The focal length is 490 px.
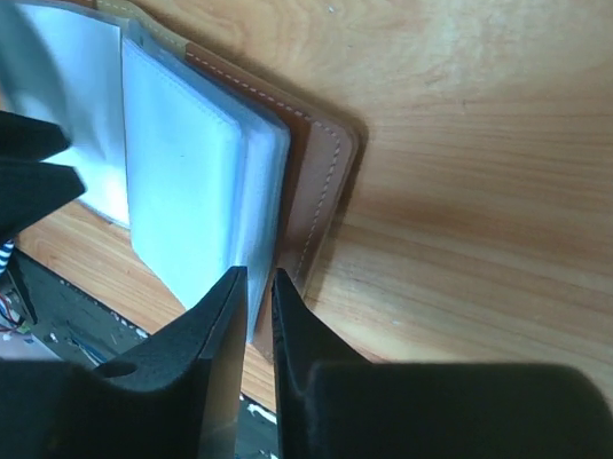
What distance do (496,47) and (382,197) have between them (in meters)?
0.046

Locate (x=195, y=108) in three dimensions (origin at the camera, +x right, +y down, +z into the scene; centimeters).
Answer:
(-3.0, -3.3, 13.0)

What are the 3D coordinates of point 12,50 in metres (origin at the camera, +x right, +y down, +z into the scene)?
(-0.110, -0.067, 0.174)

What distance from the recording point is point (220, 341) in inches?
3.60

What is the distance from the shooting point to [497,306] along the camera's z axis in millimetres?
121

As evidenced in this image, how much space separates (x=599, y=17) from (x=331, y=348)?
0.230 ft

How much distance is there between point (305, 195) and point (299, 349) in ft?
0.202

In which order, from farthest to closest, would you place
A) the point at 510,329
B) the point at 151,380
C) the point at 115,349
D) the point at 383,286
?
the point at 115,349 > the point at 383,286 > the point at 510,329 > the point at 151,380

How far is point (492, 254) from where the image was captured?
11.6 centimetres

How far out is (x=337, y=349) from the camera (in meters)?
0.085

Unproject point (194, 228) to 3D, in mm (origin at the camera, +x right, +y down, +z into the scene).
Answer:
(-37, 0, 158)

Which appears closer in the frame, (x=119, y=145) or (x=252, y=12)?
(x=252, y=12)

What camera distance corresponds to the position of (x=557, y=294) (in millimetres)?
111

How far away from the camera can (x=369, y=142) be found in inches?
4.78

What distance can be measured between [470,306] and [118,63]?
0.418 feet

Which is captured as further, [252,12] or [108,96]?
[108,96]

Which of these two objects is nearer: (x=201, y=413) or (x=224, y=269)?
(x=201, y=413)

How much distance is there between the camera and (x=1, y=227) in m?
0.172

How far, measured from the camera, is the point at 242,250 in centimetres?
14.8

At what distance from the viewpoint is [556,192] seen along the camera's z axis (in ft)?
0.328

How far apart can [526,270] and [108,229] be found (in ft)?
0.666

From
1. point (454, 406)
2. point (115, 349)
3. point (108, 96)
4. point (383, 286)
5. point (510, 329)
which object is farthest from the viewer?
point (115, 349)

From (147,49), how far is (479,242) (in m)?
0.106
